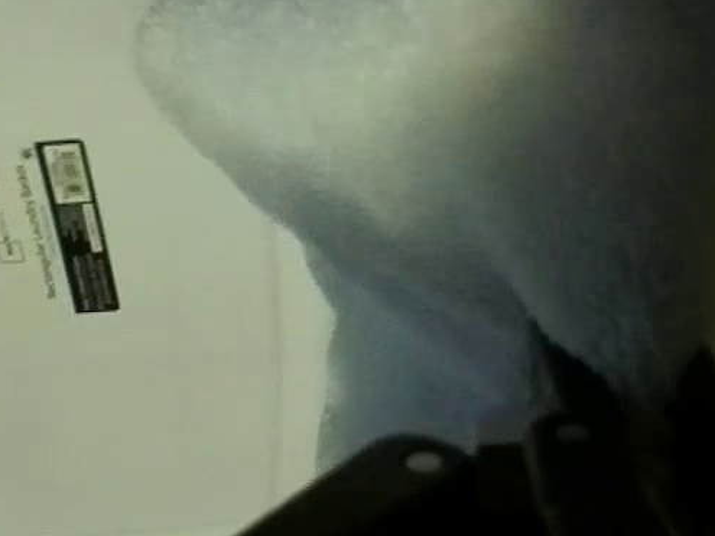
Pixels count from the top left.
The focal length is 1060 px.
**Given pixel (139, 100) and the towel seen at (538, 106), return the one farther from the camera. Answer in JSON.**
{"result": "pixel (139, 100)"}

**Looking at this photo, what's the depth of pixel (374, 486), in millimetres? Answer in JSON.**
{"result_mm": 116}

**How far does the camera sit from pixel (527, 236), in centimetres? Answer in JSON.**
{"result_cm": 14.9}

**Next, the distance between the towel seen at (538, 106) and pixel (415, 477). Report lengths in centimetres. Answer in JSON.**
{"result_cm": 5.7}

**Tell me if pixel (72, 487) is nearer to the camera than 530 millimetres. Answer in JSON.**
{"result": false}

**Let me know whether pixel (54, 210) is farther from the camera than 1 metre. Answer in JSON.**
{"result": false}

